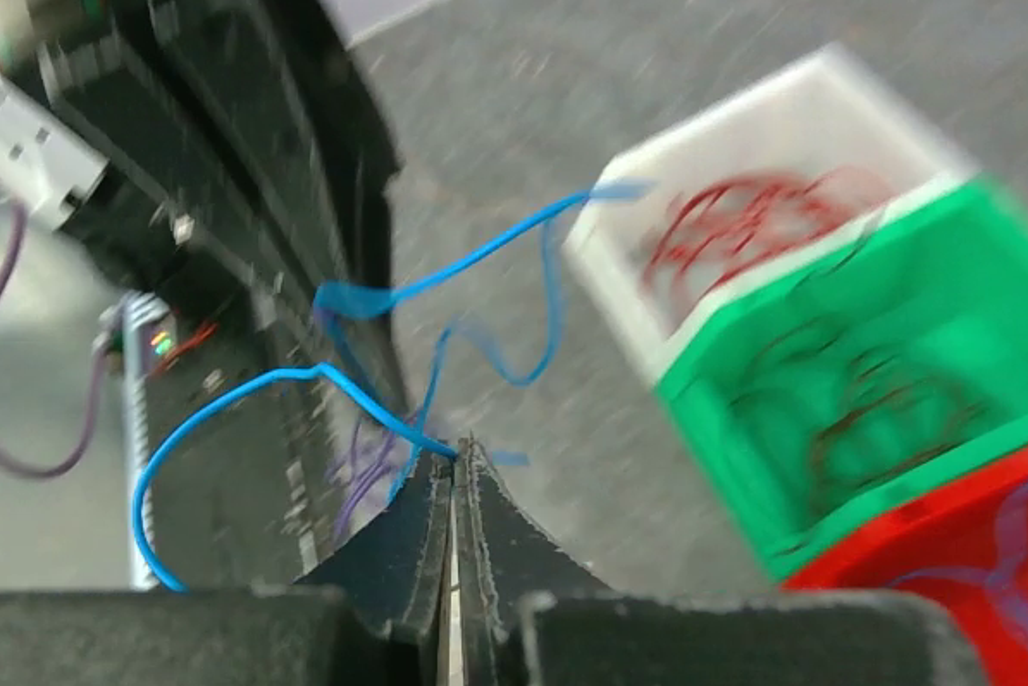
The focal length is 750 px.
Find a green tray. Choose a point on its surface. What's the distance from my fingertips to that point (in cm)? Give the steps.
Where the fingertips would meet: pixel (454, 457), depth ≈ 14.9 cm
Green tray: pixel (949, 318), depth ≈ 41.0 cm
Ahead = object depth − fingertip depth = 41.0 − 14.9 = 26.1 cm
Right of the fingertips ≈ 27.3 cm
Down from the fingertips ≈ -4.6 cm
Straight-line distance = √(ahead² + right² + down²) = √(26.1² + 27.3² + (-4.6)²) = 38.0 cm
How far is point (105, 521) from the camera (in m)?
0.531
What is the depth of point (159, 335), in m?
0.597
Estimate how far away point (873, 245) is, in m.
0.362
